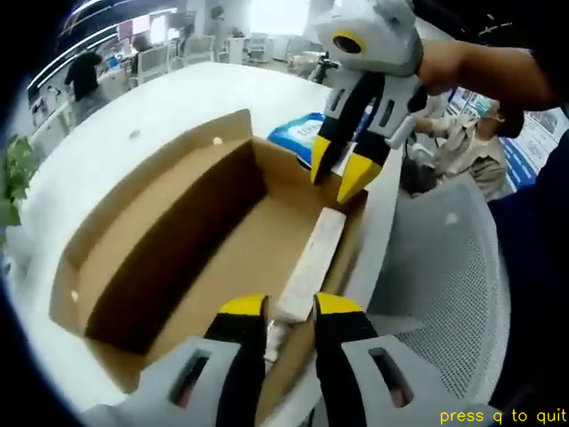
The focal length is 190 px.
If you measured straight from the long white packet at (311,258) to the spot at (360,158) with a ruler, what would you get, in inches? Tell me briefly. Around 3.8 inches.
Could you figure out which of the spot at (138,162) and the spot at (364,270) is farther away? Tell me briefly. The spot at (138,162), by depth.
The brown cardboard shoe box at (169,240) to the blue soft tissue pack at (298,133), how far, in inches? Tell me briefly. The distance is about 10.9 inches.
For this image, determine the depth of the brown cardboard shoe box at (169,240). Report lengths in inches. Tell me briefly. The brown cardboard shoe box at (169,240) sits about 6.0 inches away.
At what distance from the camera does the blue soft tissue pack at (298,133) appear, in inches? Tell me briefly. Its depth is about 12.8 inches.
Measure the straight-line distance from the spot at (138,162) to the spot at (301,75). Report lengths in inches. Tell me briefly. Roughly 100.3 inches.
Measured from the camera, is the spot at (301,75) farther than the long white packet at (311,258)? Yes.
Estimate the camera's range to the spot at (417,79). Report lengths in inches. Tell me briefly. Depth: 3.7 inches.
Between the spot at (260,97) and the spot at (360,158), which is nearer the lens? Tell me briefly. The spot at (360,158) is closest.
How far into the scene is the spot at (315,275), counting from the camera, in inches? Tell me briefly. It's roughly 6.1 inches from the lens.
